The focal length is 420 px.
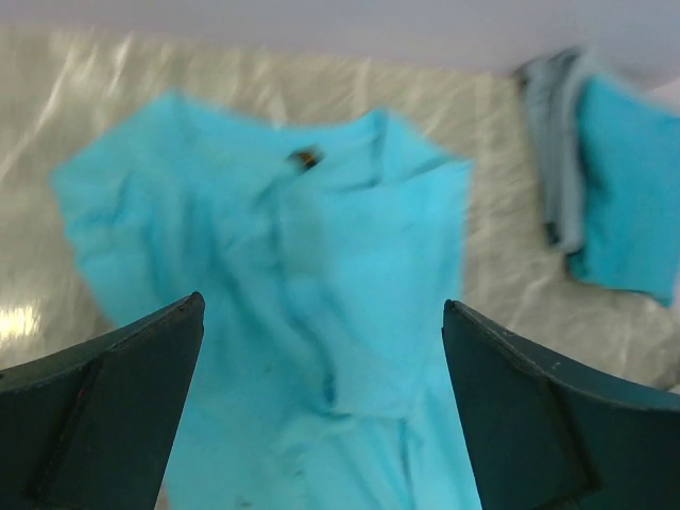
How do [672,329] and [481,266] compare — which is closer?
[481,266]

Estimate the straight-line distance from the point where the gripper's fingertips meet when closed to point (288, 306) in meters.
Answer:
0.13

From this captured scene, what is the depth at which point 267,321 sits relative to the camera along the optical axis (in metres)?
0.27

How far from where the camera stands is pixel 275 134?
0.30 metres

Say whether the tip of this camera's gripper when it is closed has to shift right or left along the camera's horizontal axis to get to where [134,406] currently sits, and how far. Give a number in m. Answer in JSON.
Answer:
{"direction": "left", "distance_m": 0.044}

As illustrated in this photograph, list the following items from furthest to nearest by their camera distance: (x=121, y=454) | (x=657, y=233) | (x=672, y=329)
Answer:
(x=672, y=329), (x=657, y=233), (x=121, y=454)

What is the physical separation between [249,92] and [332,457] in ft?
0.86

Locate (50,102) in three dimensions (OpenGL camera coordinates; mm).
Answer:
(-161, 87, -230)

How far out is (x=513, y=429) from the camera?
0.09 meters

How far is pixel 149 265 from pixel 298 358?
111 millimetres

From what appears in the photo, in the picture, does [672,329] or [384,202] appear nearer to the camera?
[384,202]

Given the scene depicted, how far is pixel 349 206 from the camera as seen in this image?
320 mm

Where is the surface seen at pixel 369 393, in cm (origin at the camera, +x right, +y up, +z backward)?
(2.2, -9.9, -30.3)

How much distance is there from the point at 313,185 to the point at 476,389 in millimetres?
221

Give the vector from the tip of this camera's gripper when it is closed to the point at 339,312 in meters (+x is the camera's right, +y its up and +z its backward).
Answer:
(0.007, -0.022, -0.151)

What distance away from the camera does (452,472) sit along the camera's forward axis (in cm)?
34.4

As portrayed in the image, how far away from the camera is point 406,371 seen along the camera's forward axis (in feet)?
1.07

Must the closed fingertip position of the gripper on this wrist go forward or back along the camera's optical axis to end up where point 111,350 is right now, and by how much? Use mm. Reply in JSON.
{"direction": "back", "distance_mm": 56}

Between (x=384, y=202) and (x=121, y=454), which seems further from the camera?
(x=384, y=202)

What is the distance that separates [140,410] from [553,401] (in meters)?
0.09

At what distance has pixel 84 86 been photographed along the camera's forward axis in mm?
239

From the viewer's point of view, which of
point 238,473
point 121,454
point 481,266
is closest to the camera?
point 121,454

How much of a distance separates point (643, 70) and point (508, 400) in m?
0.61

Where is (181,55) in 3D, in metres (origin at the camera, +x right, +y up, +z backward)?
(-0.102, 0.131, -0.268)

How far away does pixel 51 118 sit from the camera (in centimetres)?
22.9

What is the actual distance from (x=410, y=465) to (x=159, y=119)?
30.6 cm

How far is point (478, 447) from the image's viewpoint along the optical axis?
0.11 m
